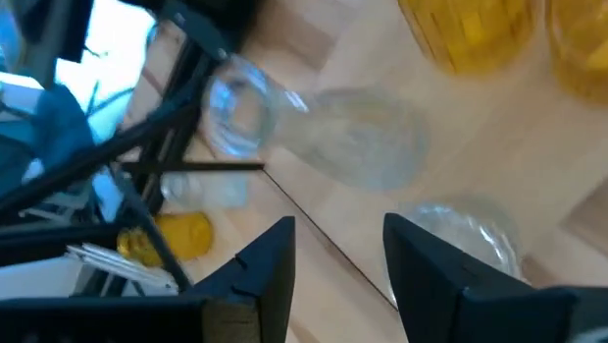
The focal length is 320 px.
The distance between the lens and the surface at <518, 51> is 7 in.
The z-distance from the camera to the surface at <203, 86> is 16 in.
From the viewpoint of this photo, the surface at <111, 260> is 17 in away.
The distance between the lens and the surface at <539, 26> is 7 in.
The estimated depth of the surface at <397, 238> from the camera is 3 in.
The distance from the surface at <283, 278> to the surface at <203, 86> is 15 in.
